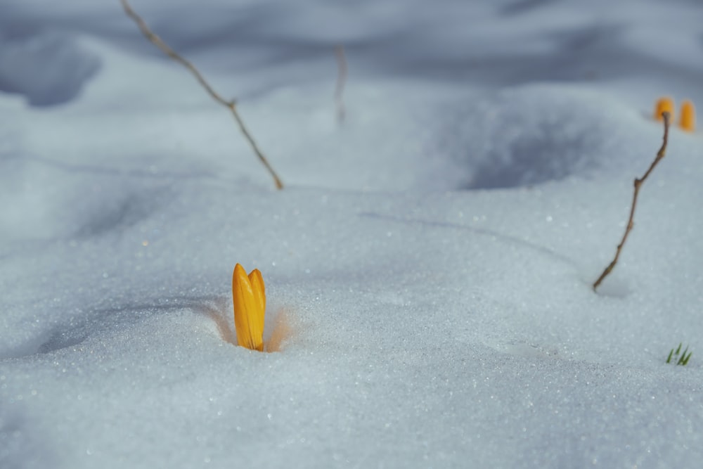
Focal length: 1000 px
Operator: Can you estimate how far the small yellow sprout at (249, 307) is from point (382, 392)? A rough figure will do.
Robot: 7 cm.
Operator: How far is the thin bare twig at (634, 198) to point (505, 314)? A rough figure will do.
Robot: 9 cm.
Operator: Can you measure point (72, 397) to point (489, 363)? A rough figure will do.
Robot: 19 cm.
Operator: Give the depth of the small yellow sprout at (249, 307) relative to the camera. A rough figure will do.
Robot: 47 cm.
